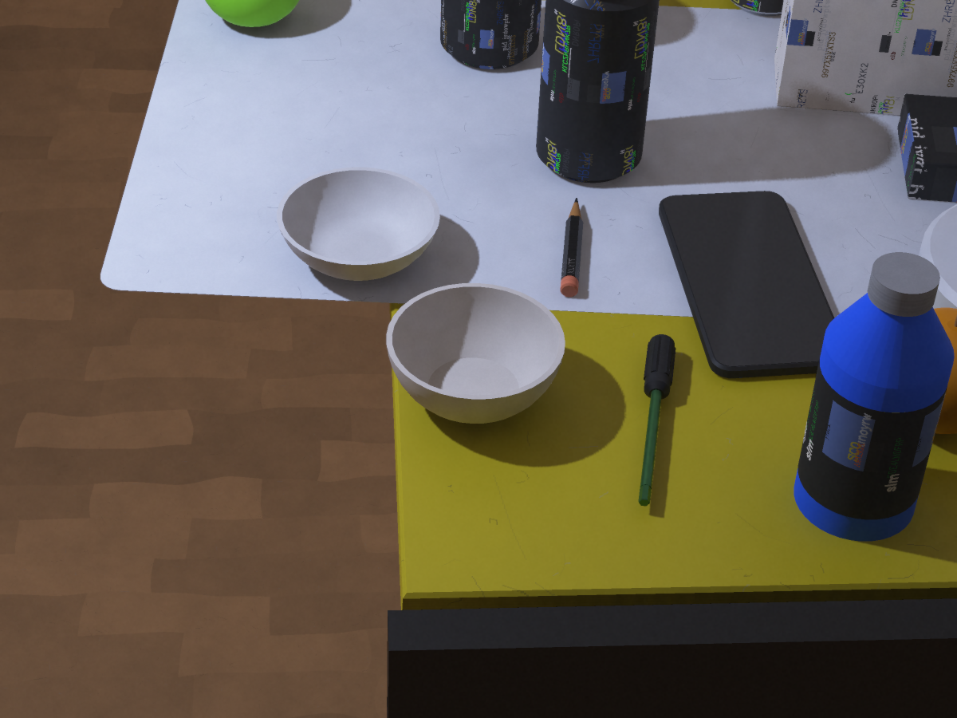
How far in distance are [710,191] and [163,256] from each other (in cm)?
32.3

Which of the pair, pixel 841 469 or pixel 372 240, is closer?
pixel 841 469

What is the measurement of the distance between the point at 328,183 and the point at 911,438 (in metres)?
0.377

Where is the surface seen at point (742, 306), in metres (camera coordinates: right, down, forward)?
(0.143, -0.028, 1.044)

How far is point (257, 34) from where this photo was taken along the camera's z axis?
1.251 m

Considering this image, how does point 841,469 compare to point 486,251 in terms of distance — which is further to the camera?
point 486,251

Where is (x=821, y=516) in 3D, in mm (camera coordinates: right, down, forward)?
(165, 76, 925)

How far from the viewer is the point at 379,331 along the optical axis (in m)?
2.396

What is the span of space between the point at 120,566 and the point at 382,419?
1.206ft

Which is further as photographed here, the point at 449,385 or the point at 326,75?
the point at 326,75

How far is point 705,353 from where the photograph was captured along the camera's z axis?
1023mm

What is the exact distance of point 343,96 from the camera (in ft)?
3.938

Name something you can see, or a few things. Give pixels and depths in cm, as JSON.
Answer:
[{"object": "screwdriver", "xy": [656, 392], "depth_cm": 98.6}, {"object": "bowl", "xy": [358, 222], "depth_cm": 109.5}]

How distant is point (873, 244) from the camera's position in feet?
3.623

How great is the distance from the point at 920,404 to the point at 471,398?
0.214m

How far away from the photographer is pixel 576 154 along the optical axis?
112.1 centimetres

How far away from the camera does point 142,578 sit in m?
2.071

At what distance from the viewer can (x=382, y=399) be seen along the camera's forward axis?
2302 mm
